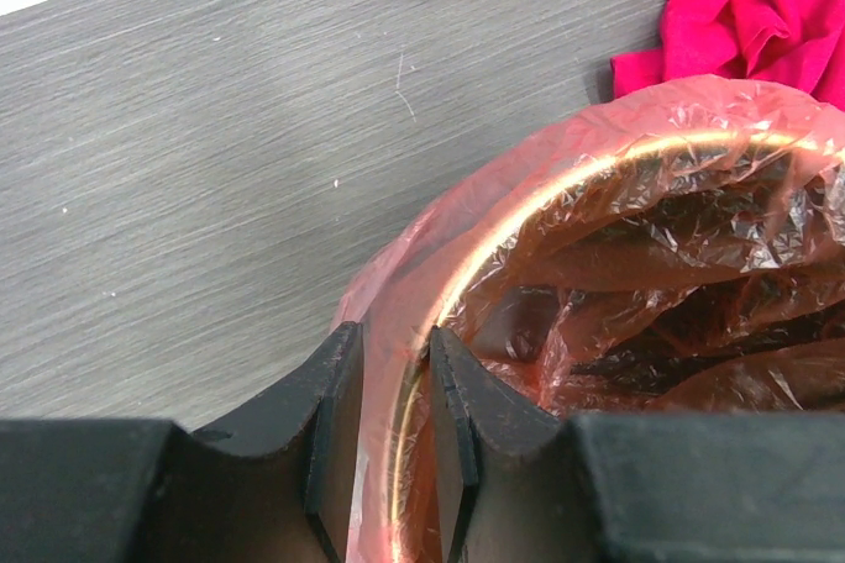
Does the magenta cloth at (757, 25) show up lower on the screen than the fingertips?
no
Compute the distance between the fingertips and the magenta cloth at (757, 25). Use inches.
16.9
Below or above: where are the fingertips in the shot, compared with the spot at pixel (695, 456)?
above
